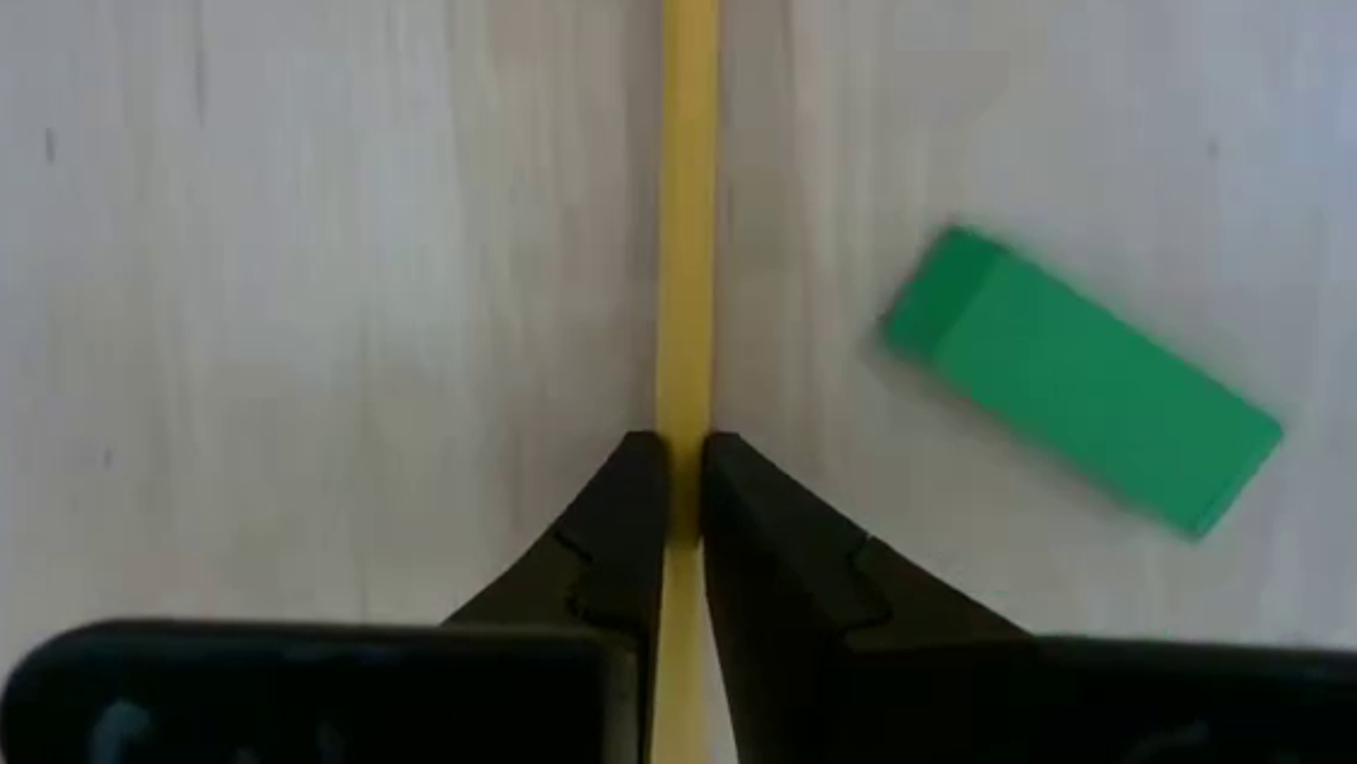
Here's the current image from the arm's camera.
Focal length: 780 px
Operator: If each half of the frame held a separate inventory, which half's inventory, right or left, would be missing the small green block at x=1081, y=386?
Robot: Left
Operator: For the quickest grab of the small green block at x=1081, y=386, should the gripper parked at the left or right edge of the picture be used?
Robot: Right
